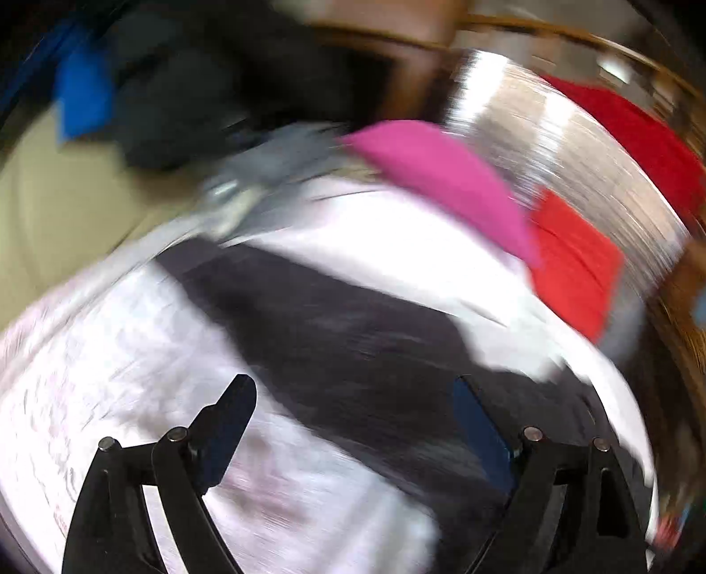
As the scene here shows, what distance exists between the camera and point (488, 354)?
368mm

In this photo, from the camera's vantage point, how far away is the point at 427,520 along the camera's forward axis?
0.526ft

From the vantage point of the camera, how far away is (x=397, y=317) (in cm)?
25.7

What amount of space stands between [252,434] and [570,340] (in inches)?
28.52

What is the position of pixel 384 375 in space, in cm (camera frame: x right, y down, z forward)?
(2.4, 6.7, 20.2)

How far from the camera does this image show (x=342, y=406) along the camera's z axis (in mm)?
183

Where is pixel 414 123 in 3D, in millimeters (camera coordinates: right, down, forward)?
(122, -329, 468)

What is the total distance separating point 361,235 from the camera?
0.459 meters

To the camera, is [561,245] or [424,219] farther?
[561,245]

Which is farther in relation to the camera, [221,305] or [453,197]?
[453,197]

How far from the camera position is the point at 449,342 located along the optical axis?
0.247 m

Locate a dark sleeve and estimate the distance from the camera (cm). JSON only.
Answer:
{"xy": [335, 334], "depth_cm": 23.7}

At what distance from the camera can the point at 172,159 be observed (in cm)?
24.8

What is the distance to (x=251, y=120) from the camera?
350 millimetres

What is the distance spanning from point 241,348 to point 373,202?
342mm

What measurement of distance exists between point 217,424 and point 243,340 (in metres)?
0.174

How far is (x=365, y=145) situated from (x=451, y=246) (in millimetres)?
230

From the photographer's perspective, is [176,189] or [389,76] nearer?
[176,189]
